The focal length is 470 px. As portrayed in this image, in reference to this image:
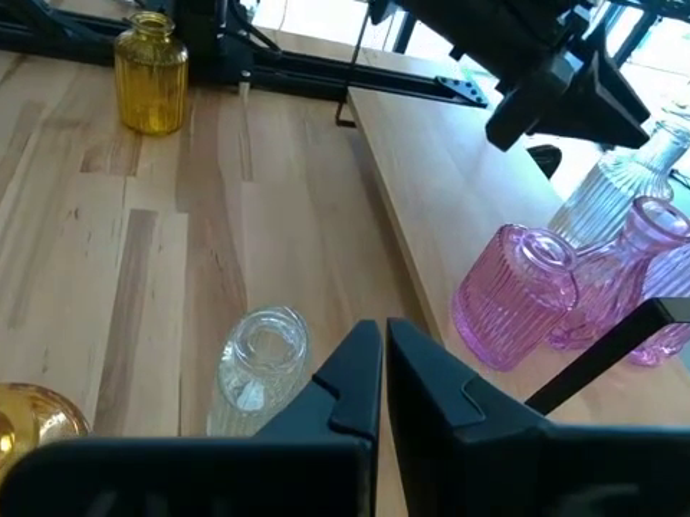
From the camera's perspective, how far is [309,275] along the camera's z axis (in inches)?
14.66

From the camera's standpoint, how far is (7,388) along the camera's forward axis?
6.49 inches

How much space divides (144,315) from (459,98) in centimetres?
51.2

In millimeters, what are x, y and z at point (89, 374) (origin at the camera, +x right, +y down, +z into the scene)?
(-150, 68, 270)

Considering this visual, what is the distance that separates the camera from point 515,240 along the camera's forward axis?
11.01 inches

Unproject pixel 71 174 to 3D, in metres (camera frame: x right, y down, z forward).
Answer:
(-0.223, -0.068, 0.374)

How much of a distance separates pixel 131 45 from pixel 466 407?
42.7 cm

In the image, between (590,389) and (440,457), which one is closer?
(440,457)

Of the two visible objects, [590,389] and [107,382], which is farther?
[590,389]

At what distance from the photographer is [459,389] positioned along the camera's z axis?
6.9 centimetres

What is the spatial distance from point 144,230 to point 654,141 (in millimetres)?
382

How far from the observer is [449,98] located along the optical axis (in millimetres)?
647

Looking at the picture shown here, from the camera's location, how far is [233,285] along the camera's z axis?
0.34m

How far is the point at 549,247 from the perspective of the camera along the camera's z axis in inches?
10.67

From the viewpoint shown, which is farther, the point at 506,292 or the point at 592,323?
the point at 592,323

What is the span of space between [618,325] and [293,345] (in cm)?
14.2

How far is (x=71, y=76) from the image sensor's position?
463 mm

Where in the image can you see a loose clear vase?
[260,364]
